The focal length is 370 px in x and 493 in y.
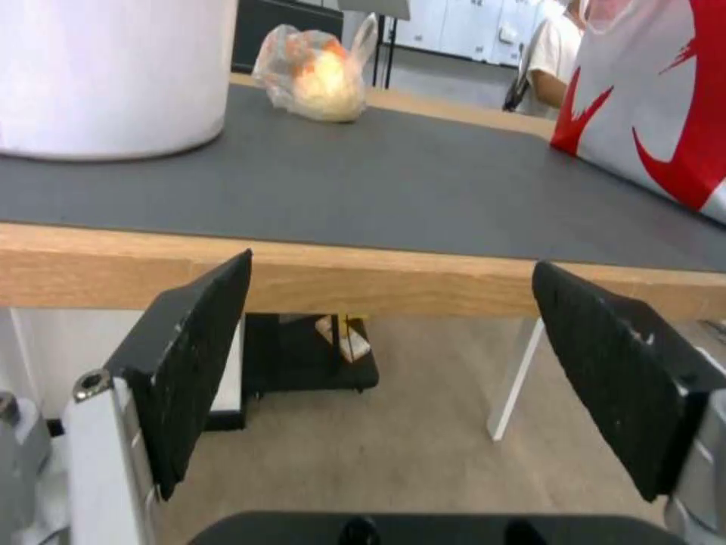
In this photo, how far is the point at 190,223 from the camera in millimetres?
189

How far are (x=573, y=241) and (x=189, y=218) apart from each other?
0.254 m

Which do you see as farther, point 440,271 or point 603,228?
point 603,228

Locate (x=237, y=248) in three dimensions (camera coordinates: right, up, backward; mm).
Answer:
(-61, 10, -180)

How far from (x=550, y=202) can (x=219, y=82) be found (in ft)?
0.937

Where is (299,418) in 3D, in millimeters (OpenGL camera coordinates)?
(-195, -334, -1148)

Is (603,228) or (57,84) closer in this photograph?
(57,84)

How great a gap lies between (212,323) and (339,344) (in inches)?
49.29

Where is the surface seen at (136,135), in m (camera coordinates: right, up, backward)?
(-0.137, 0.064, -0.222)

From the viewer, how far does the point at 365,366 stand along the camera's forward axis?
129.6 centimetres

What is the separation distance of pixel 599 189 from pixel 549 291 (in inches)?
13.54

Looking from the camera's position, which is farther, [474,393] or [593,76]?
[474,393]

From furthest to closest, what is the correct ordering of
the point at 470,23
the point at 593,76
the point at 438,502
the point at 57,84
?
the point at 470,23, the point at 438,502, the point at 593,76, the point at 57,84

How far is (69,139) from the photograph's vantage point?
8.00 inches

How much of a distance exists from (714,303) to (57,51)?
0.424 metres

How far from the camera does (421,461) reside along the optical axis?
3.632 feet

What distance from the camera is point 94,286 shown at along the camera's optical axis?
0.542 feet

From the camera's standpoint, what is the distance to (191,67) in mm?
235

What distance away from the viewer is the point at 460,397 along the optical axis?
52.51 inches

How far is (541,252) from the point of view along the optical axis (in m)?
0.238

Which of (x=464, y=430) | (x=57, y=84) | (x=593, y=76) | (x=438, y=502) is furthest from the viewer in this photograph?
(x=464, y=430)

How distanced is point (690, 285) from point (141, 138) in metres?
0.367

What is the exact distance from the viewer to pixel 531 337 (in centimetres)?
107.5
